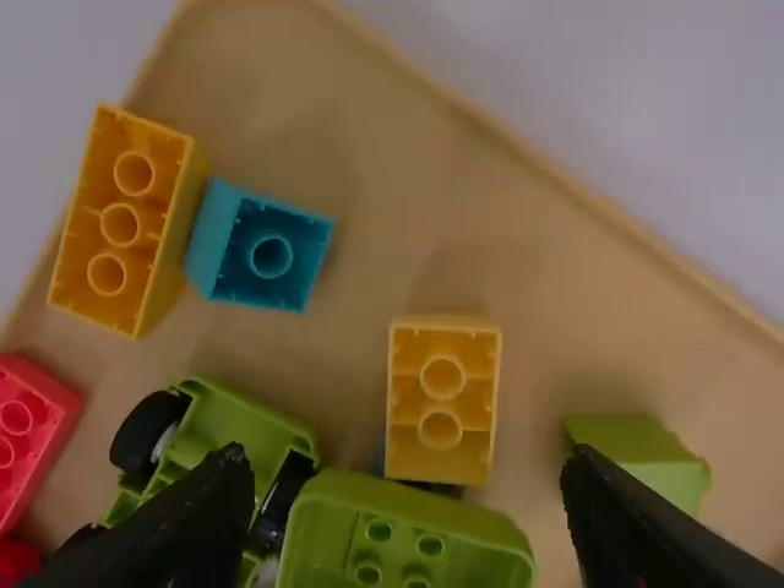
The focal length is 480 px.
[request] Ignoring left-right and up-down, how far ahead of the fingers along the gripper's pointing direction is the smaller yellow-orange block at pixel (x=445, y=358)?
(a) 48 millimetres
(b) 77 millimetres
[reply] a
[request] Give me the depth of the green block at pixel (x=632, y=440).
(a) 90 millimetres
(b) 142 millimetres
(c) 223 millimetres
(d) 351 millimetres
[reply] b
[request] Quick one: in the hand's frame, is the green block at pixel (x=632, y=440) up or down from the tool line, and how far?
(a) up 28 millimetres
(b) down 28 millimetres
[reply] b
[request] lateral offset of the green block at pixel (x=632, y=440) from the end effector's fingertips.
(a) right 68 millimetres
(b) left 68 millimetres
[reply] a
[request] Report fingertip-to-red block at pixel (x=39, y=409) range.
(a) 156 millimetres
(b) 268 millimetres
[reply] a
